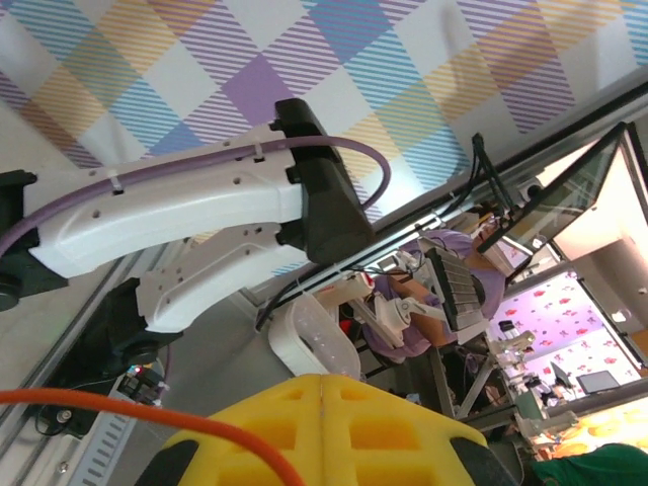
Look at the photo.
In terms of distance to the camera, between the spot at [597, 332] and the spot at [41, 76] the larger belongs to the spot at [597, 332].
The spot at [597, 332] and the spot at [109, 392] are 3577 millimetres apart.
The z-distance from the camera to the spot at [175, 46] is 593 millimetres.
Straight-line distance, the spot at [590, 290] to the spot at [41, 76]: 3444 millimetres.
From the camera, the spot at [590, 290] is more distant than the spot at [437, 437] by 2877 millimetres.
